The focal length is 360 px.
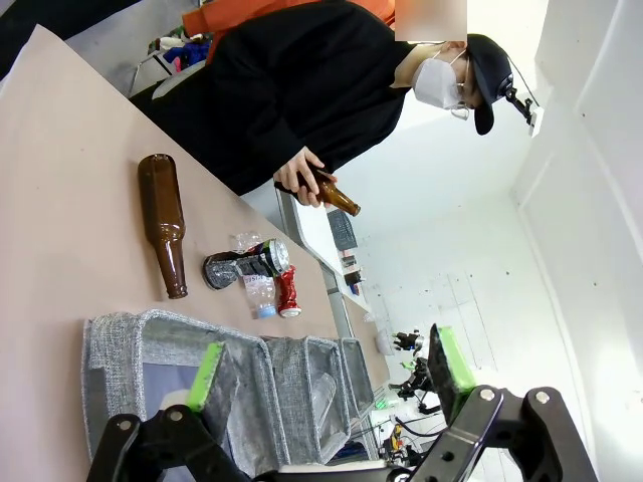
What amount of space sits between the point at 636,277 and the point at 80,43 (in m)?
3.632

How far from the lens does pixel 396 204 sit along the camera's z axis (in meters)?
3.498

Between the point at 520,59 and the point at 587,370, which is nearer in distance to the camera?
the point at 520,59

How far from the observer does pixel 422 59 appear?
73.7 cm

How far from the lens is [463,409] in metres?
0.085

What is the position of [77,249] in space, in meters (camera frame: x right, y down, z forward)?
(-0.252, 0.003, 0.315)

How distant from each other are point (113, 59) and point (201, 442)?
239.8 centimetres

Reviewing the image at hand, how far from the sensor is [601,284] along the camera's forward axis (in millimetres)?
2208

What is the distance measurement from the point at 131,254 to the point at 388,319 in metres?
3.640

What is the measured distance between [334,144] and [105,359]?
0.691 m

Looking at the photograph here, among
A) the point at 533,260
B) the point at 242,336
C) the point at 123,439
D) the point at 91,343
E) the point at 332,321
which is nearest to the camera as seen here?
the point at 123,439

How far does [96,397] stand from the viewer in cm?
25.3

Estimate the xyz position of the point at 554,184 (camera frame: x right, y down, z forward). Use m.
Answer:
(1.908, -0.517, 2.540)

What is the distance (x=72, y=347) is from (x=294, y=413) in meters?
0.358

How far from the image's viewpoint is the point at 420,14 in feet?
3.424

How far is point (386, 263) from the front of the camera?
13.147ft

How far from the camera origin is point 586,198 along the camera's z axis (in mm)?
2118

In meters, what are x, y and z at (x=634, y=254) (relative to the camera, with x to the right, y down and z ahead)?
(1.989, 0.048, 1.695)

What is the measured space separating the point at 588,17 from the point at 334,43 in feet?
5.556

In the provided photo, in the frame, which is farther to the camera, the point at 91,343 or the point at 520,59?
the point at 520,59

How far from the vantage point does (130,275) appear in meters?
0.387

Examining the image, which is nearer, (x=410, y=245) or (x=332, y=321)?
(x=332, y=321)

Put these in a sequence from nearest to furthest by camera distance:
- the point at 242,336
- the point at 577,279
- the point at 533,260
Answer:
the point at 242,336, the point at 577,279, the point at 533,260
